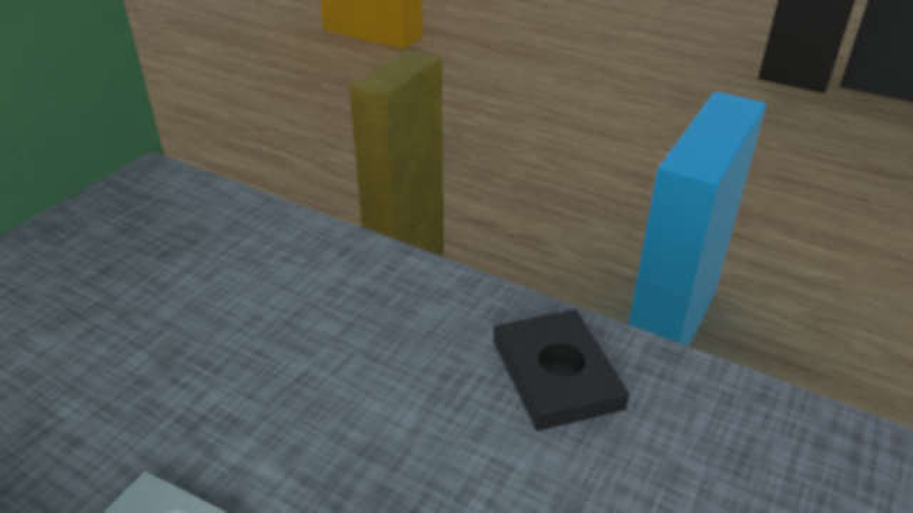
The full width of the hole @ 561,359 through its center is 29 mm.
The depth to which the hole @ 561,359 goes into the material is 11 mm.
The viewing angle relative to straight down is 52°.
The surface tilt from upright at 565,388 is 90°.
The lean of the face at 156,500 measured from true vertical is 90°.
